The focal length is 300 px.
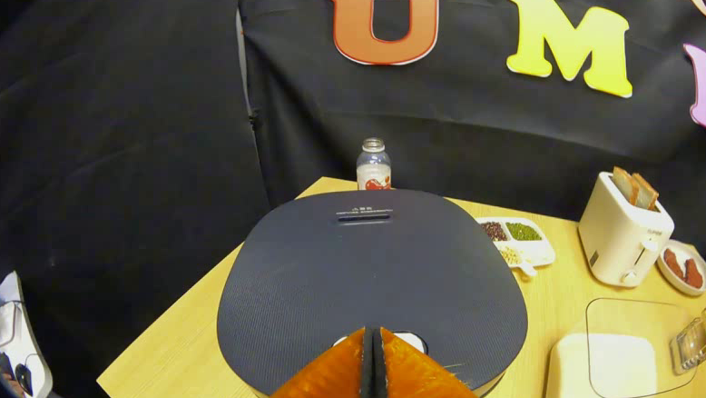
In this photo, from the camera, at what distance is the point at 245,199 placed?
0.857m

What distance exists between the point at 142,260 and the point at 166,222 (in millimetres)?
144

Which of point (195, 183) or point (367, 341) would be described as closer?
point (367, 341)

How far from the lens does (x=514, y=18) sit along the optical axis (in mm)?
446

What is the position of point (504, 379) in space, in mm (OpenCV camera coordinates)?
(165, 229, 232)

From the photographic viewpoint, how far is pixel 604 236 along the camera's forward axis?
344 mm

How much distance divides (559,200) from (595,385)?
1.843 feet

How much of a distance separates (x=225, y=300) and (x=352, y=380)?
0.494ft

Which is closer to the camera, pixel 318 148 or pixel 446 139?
pixel 446 139

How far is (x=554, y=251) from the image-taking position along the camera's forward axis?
43.5 cm

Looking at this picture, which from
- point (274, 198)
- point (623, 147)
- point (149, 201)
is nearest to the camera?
point (623, 147)

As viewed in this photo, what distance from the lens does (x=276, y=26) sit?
24.44 inches

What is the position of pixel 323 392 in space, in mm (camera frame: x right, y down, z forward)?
(-13, 77, 82)

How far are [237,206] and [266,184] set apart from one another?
0.128 metres

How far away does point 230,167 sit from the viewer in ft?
2.573

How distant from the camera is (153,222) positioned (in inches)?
25.18

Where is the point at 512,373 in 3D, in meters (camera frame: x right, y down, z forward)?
(0.178, 0.227, 0.237)

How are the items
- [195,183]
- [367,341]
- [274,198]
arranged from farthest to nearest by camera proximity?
[274,198], [195,183], [367,341]

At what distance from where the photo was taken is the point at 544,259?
40.5 centimetres

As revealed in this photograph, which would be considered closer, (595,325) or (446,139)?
(595,325)

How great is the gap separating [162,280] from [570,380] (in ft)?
3.068

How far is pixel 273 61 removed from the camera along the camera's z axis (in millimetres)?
669

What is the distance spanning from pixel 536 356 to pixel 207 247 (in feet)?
2.816
